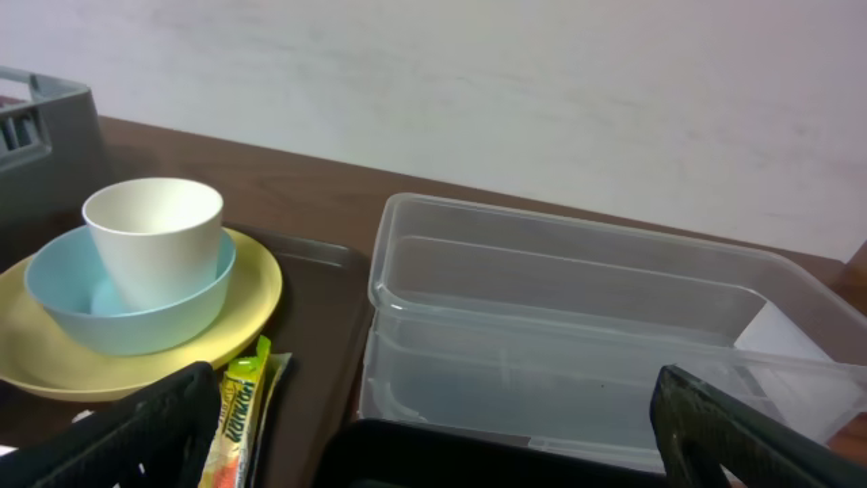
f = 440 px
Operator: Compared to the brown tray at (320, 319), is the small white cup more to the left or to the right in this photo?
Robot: Left.
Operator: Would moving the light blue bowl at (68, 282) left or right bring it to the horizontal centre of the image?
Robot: Right.
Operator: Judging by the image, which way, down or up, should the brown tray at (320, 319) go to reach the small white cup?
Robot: Up.
